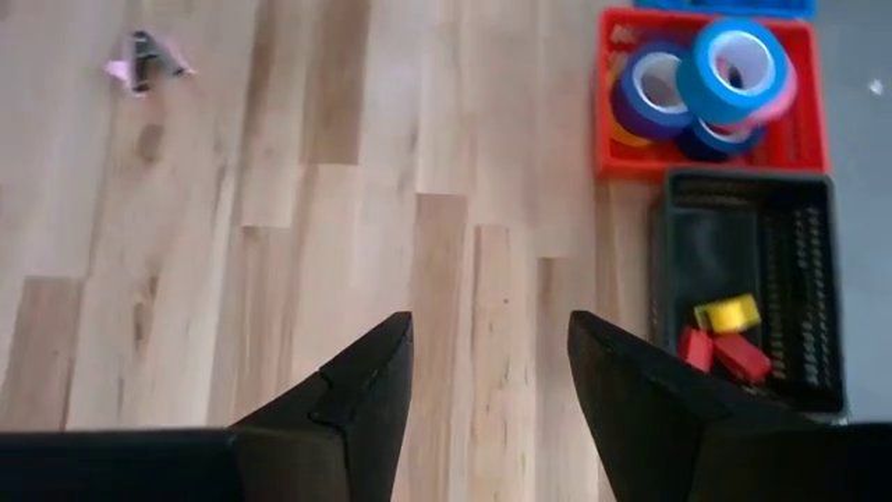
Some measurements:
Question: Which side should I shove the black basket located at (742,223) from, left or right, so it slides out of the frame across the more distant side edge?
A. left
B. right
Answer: B. right

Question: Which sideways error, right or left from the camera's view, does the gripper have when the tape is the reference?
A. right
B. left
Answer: B. left

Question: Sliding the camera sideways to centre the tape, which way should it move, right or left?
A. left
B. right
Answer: B. right

